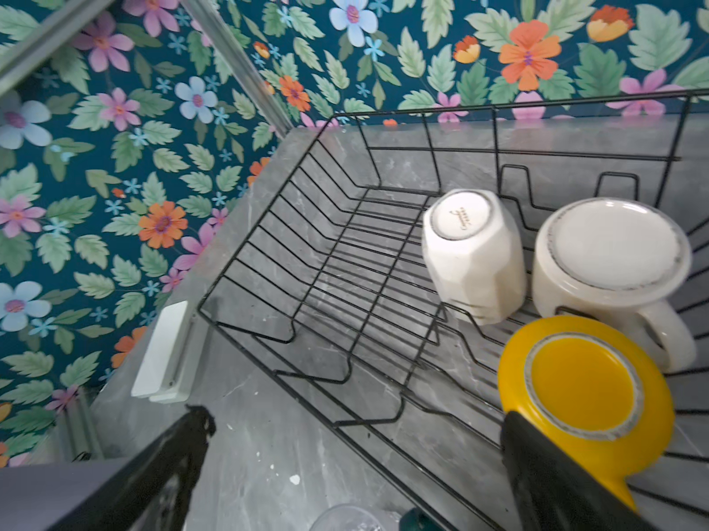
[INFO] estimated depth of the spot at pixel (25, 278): 52.9 centimeters
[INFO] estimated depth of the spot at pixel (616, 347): 16.5 centimeters
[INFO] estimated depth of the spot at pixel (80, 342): 61.0 centimeters
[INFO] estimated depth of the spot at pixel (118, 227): 61.2 centimeters
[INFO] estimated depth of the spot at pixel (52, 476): 16.2 centimeters
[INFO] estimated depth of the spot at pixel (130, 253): 63.8 centimeters
